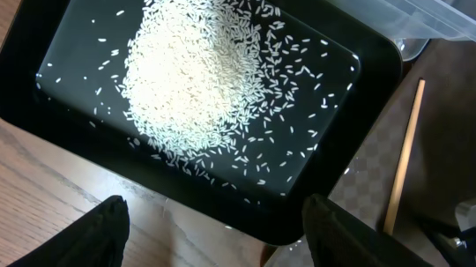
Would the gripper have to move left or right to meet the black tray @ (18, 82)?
Left
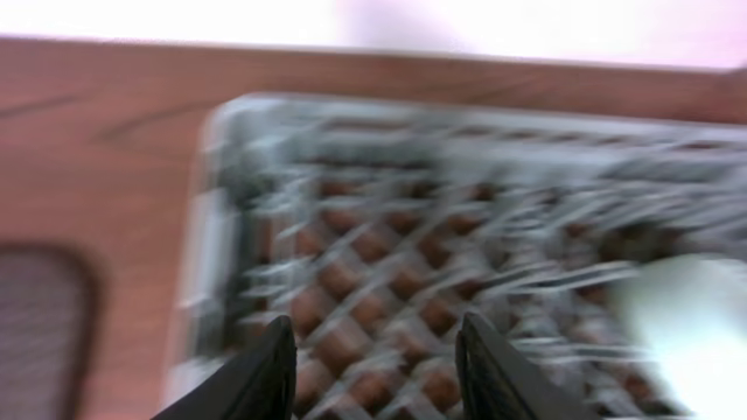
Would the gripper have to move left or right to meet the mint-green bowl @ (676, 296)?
Right
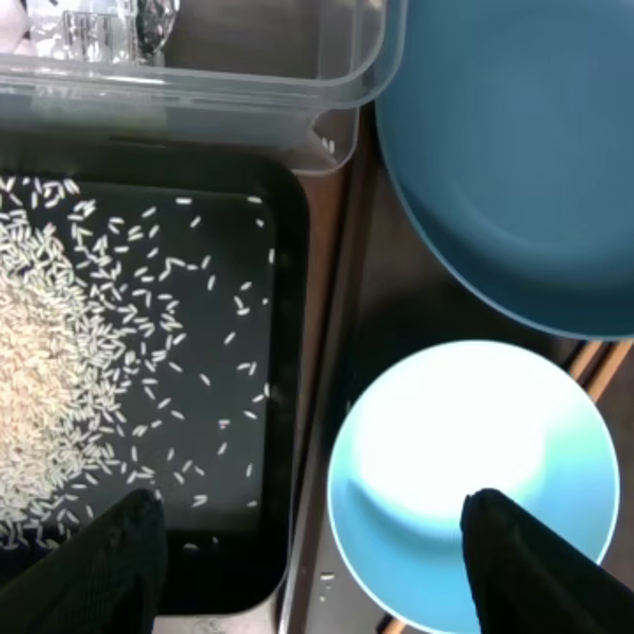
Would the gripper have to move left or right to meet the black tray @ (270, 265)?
Left
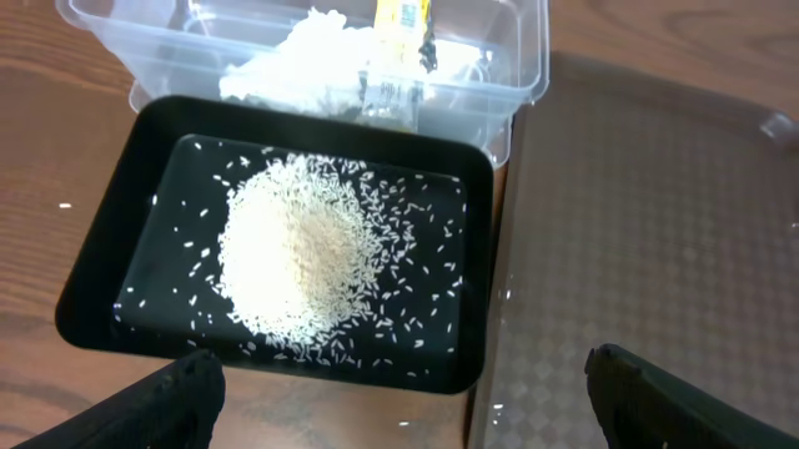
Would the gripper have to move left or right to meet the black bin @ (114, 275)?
Left
